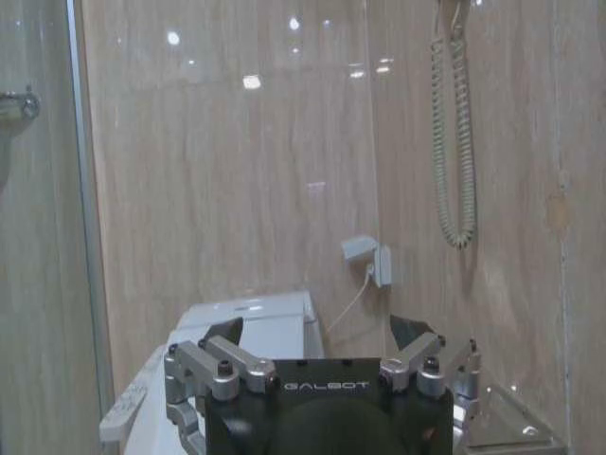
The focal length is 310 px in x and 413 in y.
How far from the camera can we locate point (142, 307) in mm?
1087

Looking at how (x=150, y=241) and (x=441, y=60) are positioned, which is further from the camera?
(x=150, y=241)

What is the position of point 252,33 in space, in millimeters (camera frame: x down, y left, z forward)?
(-506, 173, 1041)

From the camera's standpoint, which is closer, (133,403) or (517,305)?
(517,305)

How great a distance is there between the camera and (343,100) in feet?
3.416

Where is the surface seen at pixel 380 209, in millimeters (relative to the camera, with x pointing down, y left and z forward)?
(-58, -255, 1029)

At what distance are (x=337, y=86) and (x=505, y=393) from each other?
84.5 cm

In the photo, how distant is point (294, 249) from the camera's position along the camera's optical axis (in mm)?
1069

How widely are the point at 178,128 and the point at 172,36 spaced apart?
0.234 metres

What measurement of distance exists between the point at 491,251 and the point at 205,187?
0.889 meters

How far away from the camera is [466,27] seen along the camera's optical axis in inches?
17.22

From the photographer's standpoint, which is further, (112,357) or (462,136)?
(112,357)

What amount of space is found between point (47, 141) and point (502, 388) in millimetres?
1206

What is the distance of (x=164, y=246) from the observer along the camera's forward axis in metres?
1.075

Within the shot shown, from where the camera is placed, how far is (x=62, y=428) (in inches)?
38.23

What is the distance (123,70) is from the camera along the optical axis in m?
1.058

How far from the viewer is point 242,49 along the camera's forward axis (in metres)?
1.043
